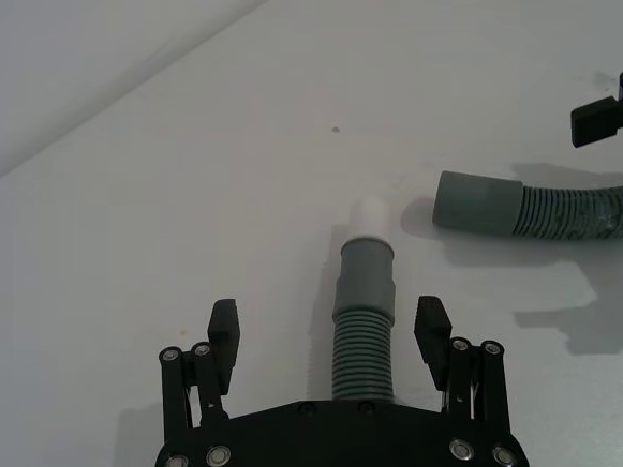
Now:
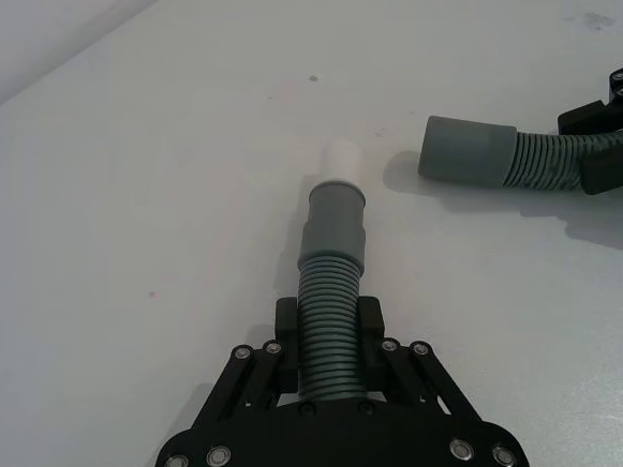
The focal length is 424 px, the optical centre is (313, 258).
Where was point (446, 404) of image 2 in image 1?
on the gripper
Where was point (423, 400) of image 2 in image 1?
on the gripper
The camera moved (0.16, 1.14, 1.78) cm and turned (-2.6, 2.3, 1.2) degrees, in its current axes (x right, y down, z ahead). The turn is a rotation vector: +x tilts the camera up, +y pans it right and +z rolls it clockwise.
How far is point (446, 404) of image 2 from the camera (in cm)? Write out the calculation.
Same point in image 1: it moves with the camera, so can't triangulate
Depth by eye: about 10.4 cm
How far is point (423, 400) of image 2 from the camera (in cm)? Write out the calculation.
Same point in image 1: it moves with the camera, so can't triangulate
Depth by eye: about 10.7 cm
